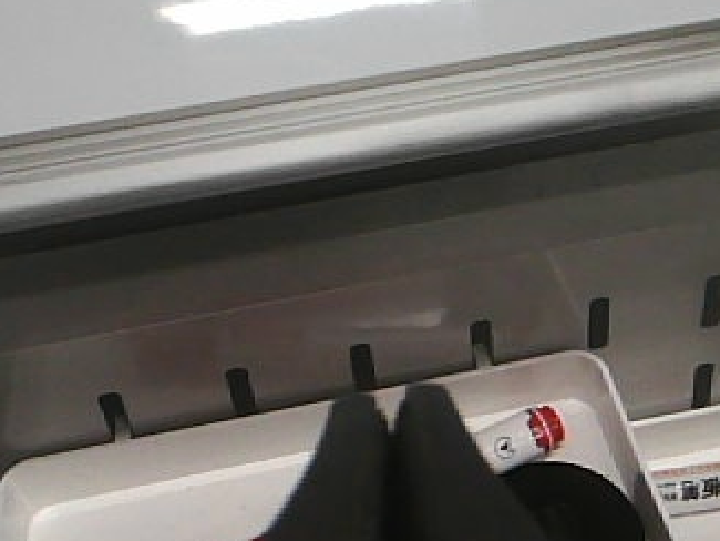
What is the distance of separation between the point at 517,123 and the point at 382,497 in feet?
0.546

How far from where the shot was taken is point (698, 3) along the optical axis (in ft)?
0.820

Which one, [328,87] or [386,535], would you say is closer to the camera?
[386,535]

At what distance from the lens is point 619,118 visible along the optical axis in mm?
248

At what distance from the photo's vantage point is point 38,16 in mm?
241

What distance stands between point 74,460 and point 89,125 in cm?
15.0

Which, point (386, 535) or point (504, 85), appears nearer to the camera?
point (386, 535)

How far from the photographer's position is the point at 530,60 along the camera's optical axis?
0.819ft

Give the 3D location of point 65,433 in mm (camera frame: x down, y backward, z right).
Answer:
(51, -357, -94)

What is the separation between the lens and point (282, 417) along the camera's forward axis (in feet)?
1.195

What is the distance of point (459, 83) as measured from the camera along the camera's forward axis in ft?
0.815

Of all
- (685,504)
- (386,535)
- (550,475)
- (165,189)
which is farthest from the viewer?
(685,504)

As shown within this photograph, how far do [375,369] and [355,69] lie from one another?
0.139 metres

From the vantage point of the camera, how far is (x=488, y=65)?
24.9cm

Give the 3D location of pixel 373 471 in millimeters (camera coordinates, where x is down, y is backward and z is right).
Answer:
(17, -96, 1)

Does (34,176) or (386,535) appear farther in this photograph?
(34,176)

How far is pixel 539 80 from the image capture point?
249 mm

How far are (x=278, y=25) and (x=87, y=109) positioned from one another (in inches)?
1.84

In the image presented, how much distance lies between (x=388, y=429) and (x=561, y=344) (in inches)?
10.58

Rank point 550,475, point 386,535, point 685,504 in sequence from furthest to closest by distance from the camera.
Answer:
point 685,504 → point 550,475 → point 386,535

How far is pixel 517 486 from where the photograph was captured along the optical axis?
0.353 m

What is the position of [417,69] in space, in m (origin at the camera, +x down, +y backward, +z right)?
(-0.046, -0.247, 0.013)

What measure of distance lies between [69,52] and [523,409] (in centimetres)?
19.9
